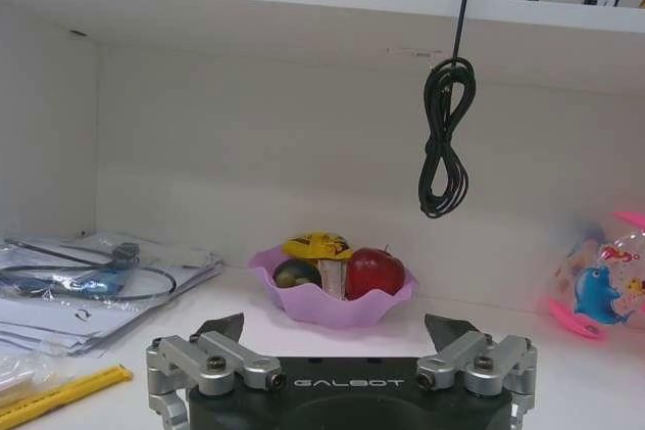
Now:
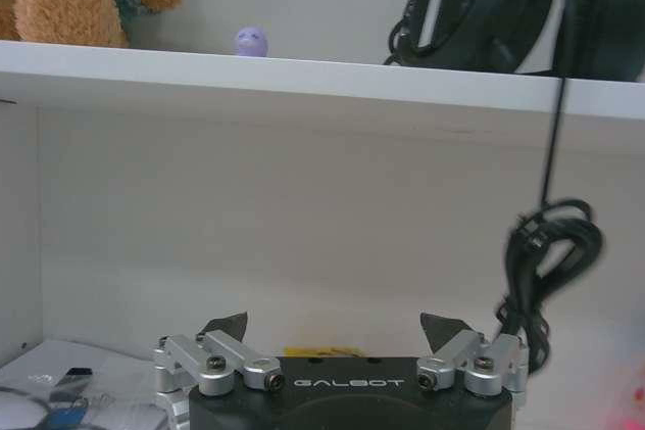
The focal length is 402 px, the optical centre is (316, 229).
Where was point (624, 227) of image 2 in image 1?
[555, 144]
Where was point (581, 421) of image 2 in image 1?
[519, 302]
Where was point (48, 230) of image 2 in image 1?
[103, 142]
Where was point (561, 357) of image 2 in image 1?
[505, 250]
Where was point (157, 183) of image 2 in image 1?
[192, 104]
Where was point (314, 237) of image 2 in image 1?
[314, 149]
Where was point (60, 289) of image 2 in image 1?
[111, 191]
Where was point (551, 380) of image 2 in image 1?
[497, 268]
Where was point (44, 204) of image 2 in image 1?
[100, 121]
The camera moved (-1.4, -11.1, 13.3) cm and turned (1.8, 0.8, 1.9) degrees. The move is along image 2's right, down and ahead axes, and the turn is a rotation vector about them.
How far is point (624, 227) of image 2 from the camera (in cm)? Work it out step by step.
Same point in image 1: (555, 144)
Lens distortion: small
Without the rotation = (555, 144) rotated by (-1.8, -0.8, -1.9) degrees = (543, 150)
Shift in x = 543 - 624 = -81 px
Pixels from centre = 543 - 316 = 227 px
Depth = (focal length * move right - pixels from centre * move ahead) / shift = (402 * (-1.4) - 227 * 13.3) / (-81) = (-562.8 - 3019.1) / (-81) = -3581.9 / (-81) = 44.2 cm
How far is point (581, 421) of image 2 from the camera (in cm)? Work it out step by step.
Same point in image 1: (519, 302)
Lens distortion: small
Without the rotation = (519, 302) rotated by (-1.8, -0.8, -1.9) degrees = (516, 308)
Shift in y = 308 - 421 = -113 px
Pixels from centre = 308 - 229 = 79 px
Depth = (focal length * move down - pixels from centre * move ahead) / shift = (402 * (-11.1) - 79 * 13.3) / (-113) = (-4462.2 - 1050.7) / (-113) = -5512.9 / (-113) = 48.8 cm
